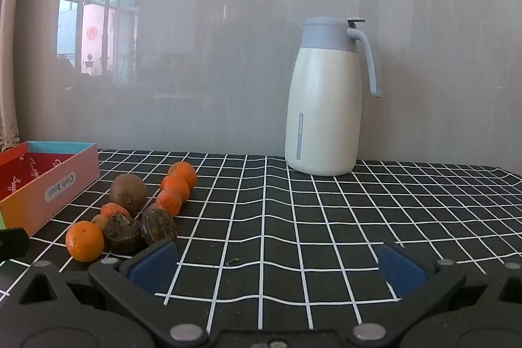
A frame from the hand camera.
Horizontal move in the image needed to bring the open colourful cardboard box at pixel (18,204) to the white thermos jug: right.
The depth of the white thermos jug relative to the open colourful cardboard box at pixel (18,204), from the camera's perspective: farther.
To place the white thermos jug at the brown kiwi, the robot would have to move it horizontally to the left in the image.
The white thermos jug is the target; the vertical direction the open colourful cardboard box at pixel (18,204) needs to travel in the image is up.
The answer for where the white thermos jug is vertically in the image relative to the brown kiwi is up.
